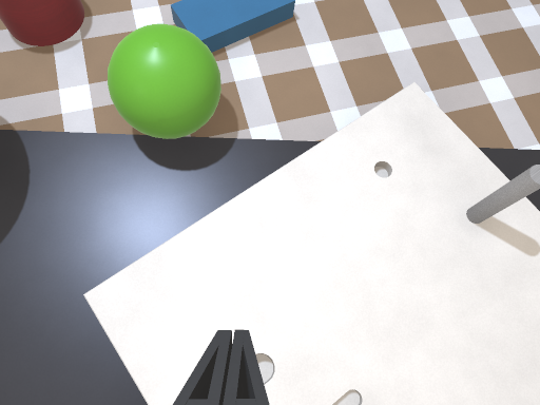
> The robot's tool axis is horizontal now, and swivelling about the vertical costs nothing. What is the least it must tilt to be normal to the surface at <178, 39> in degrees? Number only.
66
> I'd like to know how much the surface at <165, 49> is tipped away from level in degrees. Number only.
9
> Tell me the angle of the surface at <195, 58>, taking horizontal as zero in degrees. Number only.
38
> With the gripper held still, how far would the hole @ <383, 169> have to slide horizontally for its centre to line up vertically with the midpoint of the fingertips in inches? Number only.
4.8
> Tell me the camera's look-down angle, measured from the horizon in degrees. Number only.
69
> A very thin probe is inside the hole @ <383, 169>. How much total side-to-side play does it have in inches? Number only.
0.4
